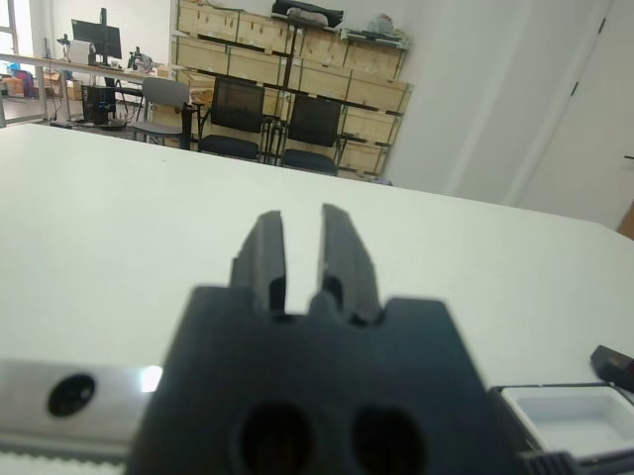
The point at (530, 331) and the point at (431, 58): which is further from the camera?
point at (431, 58)

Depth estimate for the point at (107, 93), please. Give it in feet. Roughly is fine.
11

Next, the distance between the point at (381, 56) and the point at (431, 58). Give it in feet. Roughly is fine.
2

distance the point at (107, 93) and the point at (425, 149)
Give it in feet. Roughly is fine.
12

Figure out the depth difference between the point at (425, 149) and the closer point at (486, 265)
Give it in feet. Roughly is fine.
8

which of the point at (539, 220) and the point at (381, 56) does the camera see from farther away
point at (381, 56)

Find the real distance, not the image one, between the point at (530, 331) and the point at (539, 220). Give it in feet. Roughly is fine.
2

